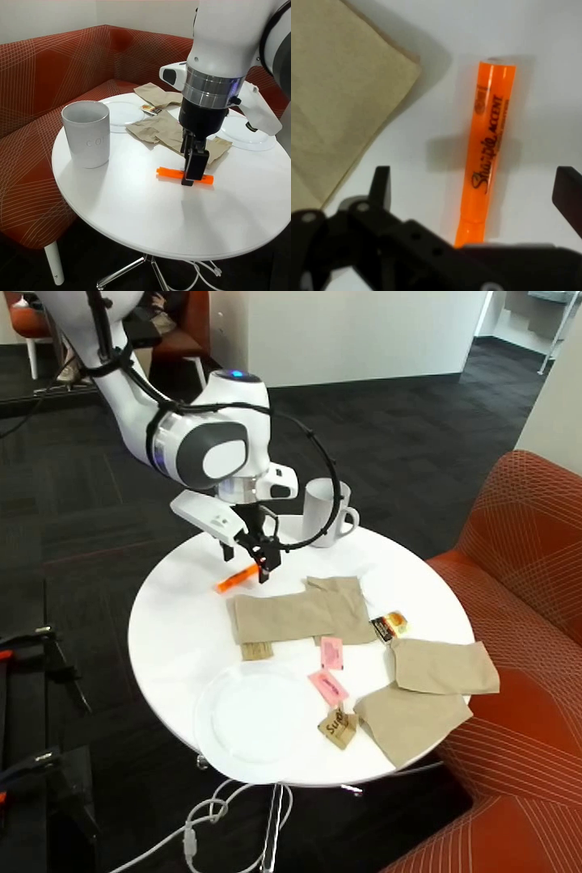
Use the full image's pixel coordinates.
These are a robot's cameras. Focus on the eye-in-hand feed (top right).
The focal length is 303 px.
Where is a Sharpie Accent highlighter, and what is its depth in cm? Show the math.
Pixel: (486, 146)
Endpoints: (467, 153), (497, 157)
Size in the image = sqrt((497 - 467)^2 + (157 - 153)^2) = 30 px
Real size ≈ 1.6 cm
Depth = focal length * real size / size in the image = 303 * 1.6 / 30 = 16.2 cm
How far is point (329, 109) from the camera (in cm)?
16.3
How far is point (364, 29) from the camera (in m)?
0.143
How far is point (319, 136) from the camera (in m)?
0.170
